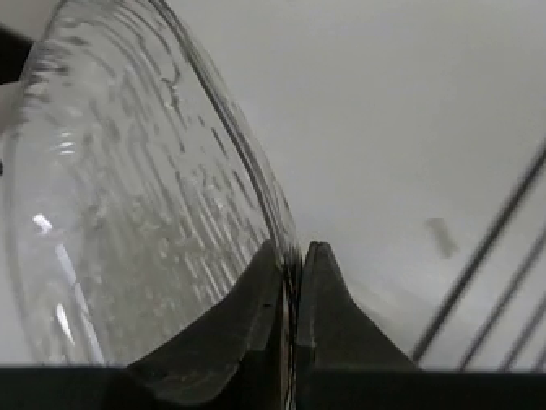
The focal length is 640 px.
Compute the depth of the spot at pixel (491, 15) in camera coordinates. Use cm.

45.0cm

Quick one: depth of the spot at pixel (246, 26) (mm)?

595mm

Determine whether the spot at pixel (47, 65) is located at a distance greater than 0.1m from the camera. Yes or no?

yes

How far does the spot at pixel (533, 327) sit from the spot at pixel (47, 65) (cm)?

28.0cm

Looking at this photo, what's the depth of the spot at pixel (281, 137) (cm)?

51.4cm

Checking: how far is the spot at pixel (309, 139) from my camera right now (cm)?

49.8cm

